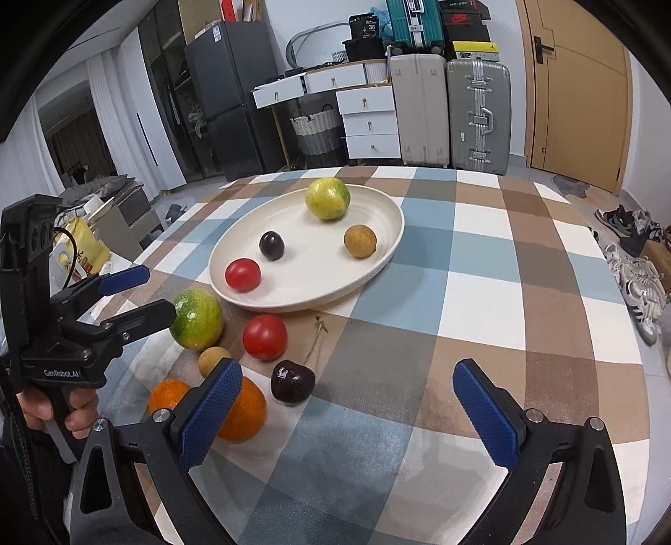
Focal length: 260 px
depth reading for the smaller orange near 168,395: 12cm
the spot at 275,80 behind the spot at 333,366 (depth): 109cm
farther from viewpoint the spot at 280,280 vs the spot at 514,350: the spot at 280,280
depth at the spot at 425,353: 16cm
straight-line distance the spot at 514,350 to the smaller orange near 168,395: 22cm
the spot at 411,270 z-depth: 21cm
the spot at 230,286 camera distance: 21cm
